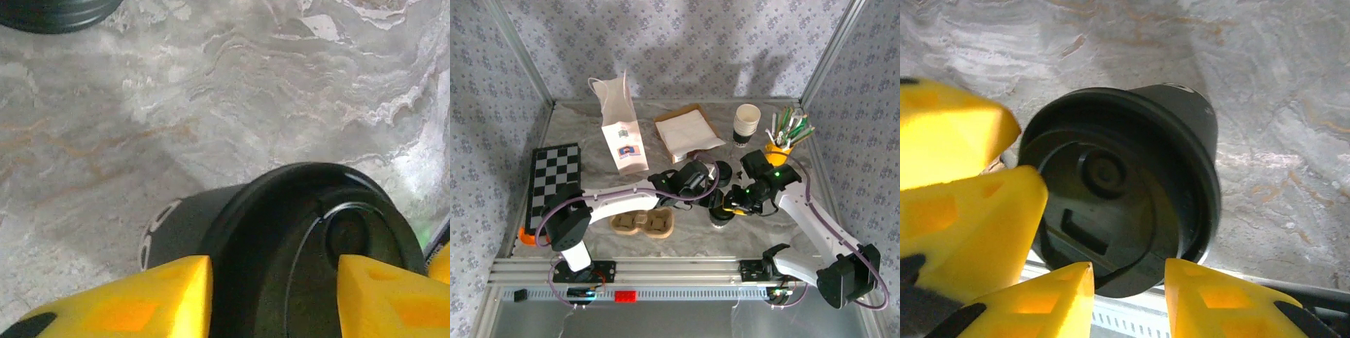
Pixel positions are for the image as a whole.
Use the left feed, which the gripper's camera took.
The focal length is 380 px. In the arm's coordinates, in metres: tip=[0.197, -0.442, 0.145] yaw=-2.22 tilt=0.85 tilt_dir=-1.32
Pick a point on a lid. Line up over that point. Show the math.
Lid: at (294, 240)
Where the gripper would land: (270, 276)
Error right in the image ≈ 0.007 m
Error up in the image ≈ 0.008 m
Image right, in the arm's axes = (cos(yaw), sin(yaw)) = (cos(-2.22), sin(-2.22)) = (-0.605, -0.797)
Image up, in the arm's axes = (-sin(yaw), cos(yaw)) = (0.797, -0.605)
Move = error right × image right + error up × image up = 0.007 × (-0.605, -0.797) + 0.008 × (0.797, -0.605) = (0.002, -0.010) m
New position = tip + move = (0.197, -0.442) + (0.002, -0.010) = (0.199, -0.452) m
Length of the move = √(0.002² + (-0.010)²) = 0.010 m
Already lined up (within 0.02 m)? 0.010 < 0.02, so yes
